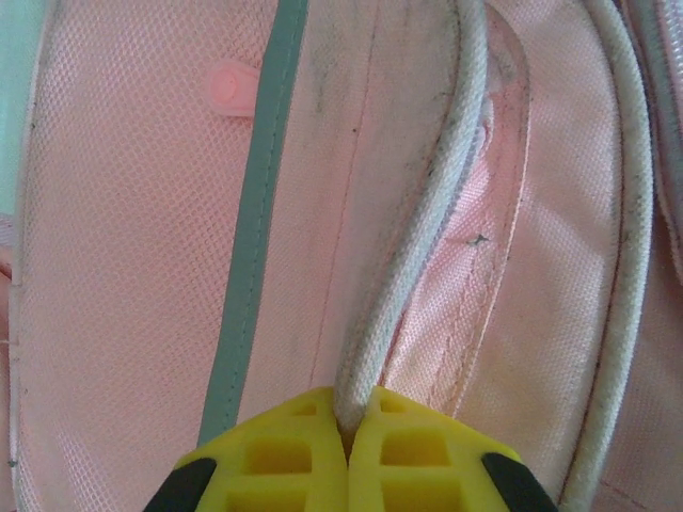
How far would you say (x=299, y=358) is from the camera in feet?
0.379

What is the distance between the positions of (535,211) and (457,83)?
0.145ft

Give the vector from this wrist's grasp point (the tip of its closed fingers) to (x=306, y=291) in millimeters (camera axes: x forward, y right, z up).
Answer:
(21, -11, 24)

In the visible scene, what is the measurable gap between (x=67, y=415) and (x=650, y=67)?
0.203 metres

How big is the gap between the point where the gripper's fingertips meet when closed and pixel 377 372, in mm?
18

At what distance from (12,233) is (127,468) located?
0.085 m

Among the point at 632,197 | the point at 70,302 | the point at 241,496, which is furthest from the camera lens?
the point at 70,302

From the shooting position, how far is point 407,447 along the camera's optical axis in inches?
2.86

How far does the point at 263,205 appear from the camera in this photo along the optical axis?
0.380 ft

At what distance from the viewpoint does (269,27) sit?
10.9 cm

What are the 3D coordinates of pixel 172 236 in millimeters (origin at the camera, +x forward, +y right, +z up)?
(123, -50, 5)

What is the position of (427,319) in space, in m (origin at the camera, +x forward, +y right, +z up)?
(0.101, 0.020, -0.016)

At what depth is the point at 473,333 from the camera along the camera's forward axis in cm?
10.8

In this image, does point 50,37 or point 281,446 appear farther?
point 50,37

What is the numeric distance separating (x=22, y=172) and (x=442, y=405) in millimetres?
140

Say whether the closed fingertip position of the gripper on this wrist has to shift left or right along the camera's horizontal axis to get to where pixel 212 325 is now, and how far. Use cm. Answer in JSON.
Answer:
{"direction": "left", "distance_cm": 4.1}

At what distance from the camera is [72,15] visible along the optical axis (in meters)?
0.117

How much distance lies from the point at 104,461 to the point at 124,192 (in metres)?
0.090

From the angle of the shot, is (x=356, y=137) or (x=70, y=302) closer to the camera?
(x=356, y=137)

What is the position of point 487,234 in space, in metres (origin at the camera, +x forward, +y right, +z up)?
(0.106, 0.037, 0.005)

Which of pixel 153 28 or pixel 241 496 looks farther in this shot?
pixel 153 28

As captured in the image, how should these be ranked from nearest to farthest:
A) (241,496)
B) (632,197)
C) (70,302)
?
(241,496), (632,197), (70,302)

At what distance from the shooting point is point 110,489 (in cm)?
13.8

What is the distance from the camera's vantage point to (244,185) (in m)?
0.116

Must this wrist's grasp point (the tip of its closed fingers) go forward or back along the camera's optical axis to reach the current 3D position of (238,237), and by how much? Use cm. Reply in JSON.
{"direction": "forward", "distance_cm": 2.6}

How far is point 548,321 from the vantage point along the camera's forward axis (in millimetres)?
107
